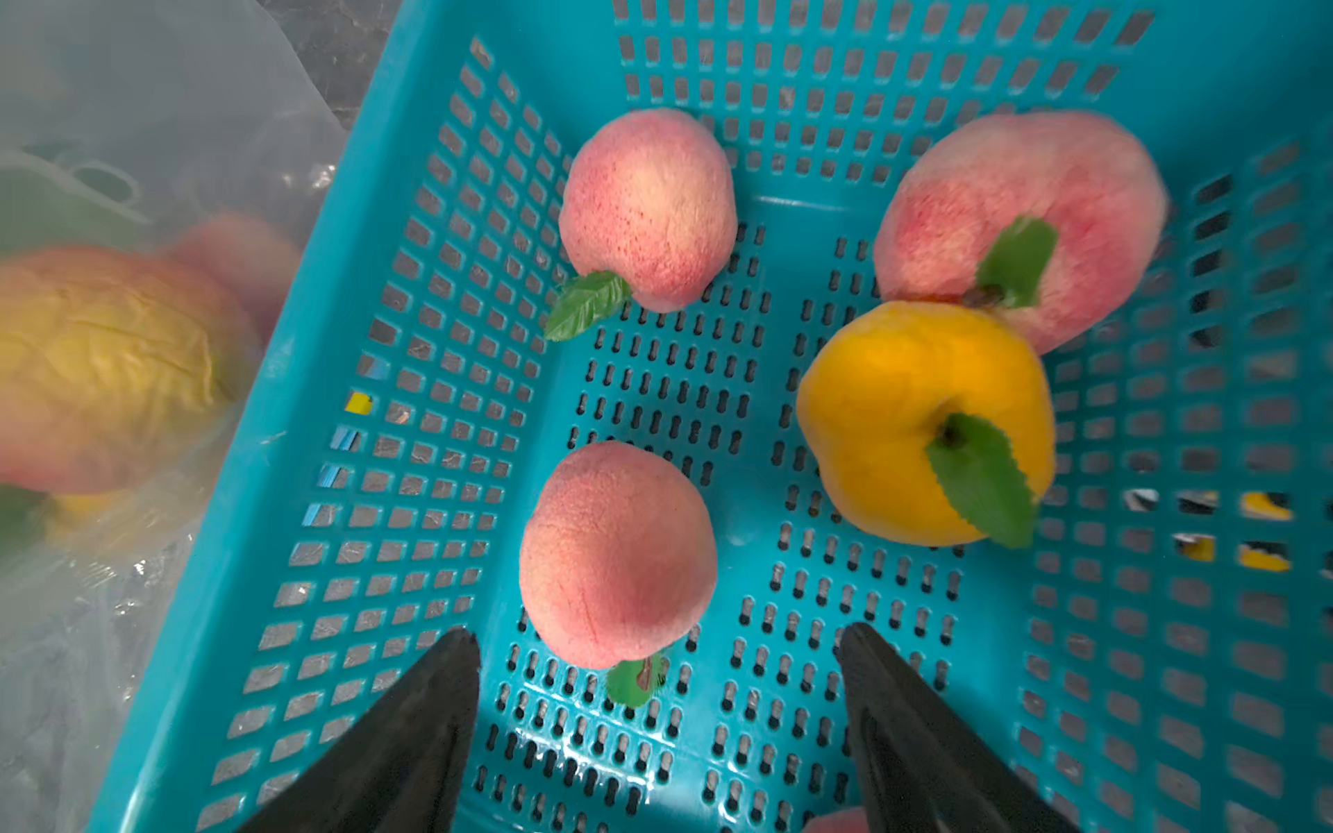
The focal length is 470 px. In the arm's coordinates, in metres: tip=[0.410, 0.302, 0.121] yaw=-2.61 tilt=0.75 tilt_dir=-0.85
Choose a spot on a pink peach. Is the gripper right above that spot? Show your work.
Pink peach: at (616, 556)
Spot straight below the gripper: (691, 623)
Error right in the image ≈ -0.020 m
Error up in the image ≈ 0.020 m
Image right, in the arm's axes = (cos(yaw), sin(yaw)) = (cos(-2.61), sin(-2.61)) = (-0.862, -0.507)
Image up, in the arm's axes = (-sin(yaw), cos(yaw)) = (0.507, -0.862)
Move = error right × image right + error up × image up = -0.020 × (-0.862, -0.507) + 0.020 × (0.507, -0.862) = (0.027, -0.007) m
New position = tip + move = (0.410, 0.302) + (0.027, -0.007) = (0.437, 0.295) m
Distance to move = √(0.027² + (-0.007)²) = 0.028 m
Lined up (within 0.02 m)? 0.028 ≥ 0.02, so no
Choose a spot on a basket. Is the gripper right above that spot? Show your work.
Basket: at (434, 217)
Spot straight below the gripper: (691, 623)
Error right in the image ≈ -0.078 m
Error up in the image ≈ 0.119 m
Image right, in the arm's axes = (cos(yaw), sin(yaw)) = (cos(-2.61), sin(-2.61)) = (-0.862, -0.507)
Image up, in the arm's axes = (-sin(yaw), cos(yaw)) = (0.507, -0.862)
Move = error right × image right + error up × image up = -0.078 × (-0.862, -0.507) + 0.119 × (0.507, -0.862) = (0.128, -0.063) m
New position = tip + move = (0.410, 0.302) + (0.128, -0.063) = (0.538, 0.239) m
Distance to move = √(0.128² + (-0.063)²) = 0.143 m
Lined up (within 0.02 m)? 0.143 ≥ 0.02, so no
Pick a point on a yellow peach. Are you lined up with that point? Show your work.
Yellow peach: at (888, 405)
Spot straight below the gripper: (691, 623)
Error right in the image ≈ 0.062 m
Error up in the image ≈ 0.060 m
Image right, in the arm's axes = (cos(yaw), sin(yaw)) = (cos(-2.61), sin(-2.61)) = (-0.862, -0.507)
Image up, in the arm's axes = (-sin(yaw), cos(yaw)) = (0.507, -0.862)
Move = error right × image right + error up × image up = 0.062 × (-0.862, -0.507) + 0.060 × (0.507, -0.862) = (-0.023, -0.083) m
New position = tip + move = (0.410, 0.302) + (-0.023, -0.083) = (0.387, 0.219) m
Distance to move = √((-0.023)² + (-0.083)²) = 0.086 m
Lined up (within 0.02 m)? 0.086 ≥ 0.02, so no
